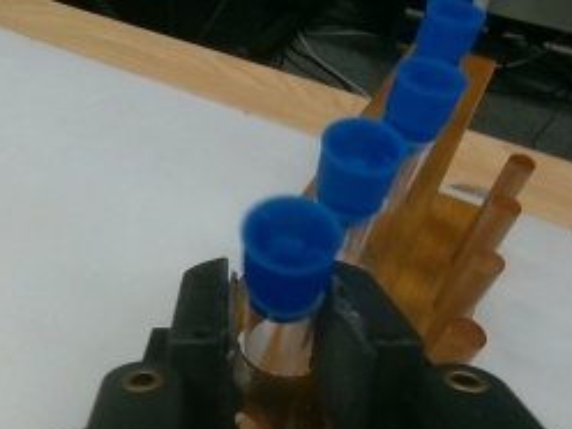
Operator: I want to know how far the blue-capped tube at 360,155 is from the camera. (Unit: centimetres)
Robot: Roughly 9.9cm.
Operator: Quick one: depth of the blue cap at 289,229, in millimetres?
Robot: 74mm, roughly.
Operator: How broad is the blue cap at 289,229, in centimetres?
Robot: Something like 1.2cm.
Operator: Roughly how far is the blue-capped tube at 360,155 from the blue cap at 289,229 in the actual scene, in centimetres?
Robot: Best guess: 3.5cm.
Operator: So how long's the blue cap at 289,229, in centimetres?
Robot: I make the blue cap at 289,229 about 1.9cm.
